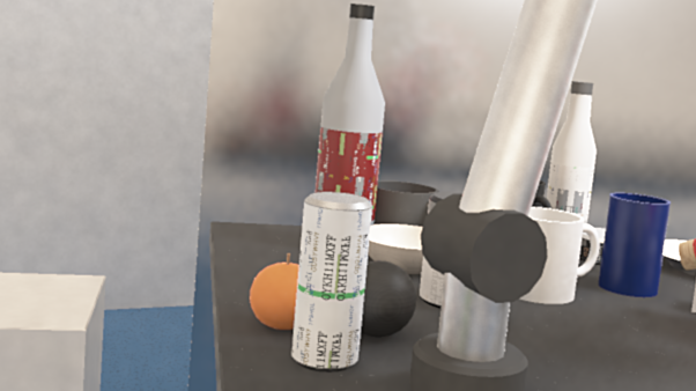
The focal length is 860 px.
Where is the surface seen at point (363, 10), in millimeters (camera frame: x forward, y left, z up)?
(1022, -19, 220)

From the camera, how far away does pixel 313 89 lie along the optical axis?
1505 mm

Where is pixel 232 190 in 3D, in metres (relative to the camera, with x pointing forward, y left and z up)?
(1.515, 0.200, 0.009)

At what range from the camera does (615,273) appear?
3.206ft

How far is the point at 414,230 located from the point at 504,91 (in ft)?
1.529

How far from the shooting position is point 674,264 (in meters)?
1.110

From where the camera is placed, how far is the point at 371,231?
104.3 cm

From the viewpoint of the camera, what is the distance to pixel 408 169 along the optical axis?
156.1cm

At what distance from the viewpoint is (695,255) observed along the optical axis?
873 millimetres

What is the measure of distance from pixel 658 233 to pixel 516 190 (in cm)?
42.3

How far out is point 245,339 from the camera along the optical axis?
28.94 inches

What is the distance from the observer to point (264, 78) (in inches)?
58.56

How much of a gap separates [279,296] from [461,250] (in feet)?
0.654

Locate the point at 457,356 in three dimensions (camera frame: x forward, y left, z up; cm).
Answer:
(63.0, -8.0, -11.7)

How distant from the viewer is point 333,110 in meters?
1.028
